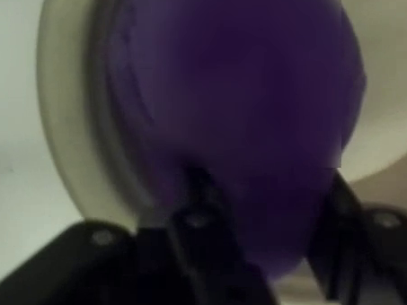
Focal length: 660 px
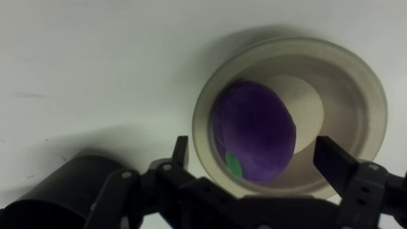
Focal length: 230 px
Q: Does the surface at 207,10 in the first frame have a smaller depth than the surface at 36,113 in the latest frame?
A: yes
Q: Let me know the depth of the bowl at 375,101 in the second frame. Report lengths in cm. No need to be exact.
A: 18 cm
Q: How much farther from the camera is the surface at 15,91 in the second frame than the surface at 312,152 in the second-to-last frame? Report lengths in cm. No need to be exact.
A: 10 cm
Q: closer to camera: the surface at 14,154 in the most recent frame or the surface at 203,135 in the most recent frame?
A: the surface at 203,135 in the most recent frame
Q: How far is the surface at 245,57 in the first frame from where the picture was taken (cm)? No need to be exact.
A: 14 cm
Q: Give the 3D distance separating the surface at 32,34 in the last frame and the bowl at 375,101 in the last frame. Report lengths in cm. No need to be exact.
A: 31 cm
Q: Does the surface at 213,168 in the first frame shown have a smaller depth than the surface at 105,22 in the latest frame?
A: yes
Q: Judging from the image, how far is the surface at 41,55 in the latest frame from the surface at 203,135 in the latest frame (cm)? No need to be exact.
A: 18 cm
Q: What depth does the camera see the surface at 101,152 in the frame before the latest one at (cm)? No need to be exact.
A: 18 cm
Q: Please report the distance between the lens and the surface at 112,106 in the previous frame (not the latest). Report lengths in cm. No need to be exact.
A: 17 cm
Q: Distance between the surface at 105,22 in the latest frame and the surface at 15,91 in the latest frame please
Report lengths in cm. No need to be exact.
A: 13 cm
